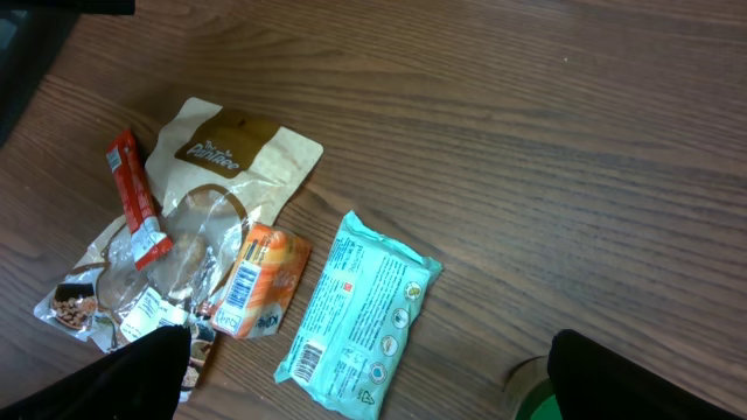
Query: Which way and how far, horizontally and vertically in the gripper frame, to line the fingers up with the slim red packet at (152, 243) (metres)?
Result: left by 0.170 m, then down by 0.075 m
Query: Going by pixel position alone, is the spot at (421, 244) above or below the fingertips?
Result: above
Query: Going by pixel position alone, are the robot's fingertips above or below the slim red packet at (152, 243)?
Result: below
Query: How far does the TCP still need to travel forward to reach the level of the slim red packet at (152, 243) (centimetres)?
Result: 18.2 cm
